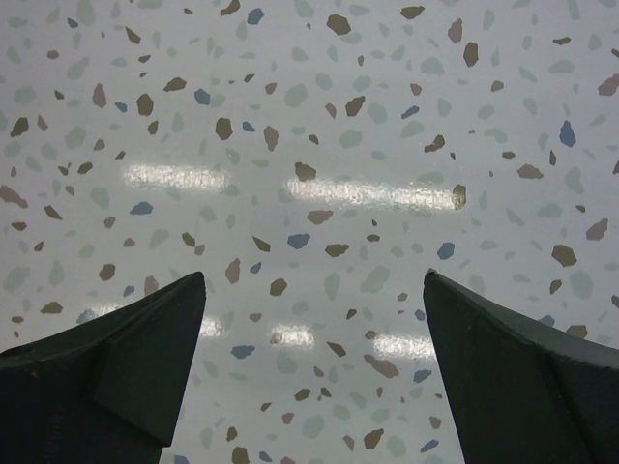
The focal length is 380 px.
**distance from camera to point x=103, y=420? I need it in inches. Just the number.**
3.1

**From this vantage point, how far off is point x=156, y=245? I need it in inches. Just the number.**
12.5

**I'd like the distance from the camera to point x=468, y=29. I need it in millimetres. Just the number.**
313

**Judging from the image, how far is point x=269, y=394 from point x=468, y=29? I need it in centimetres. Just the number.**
34.5

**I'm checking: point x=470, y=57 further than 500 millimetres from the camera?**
no

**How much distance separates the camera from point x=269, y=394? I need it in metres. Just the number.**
0.313

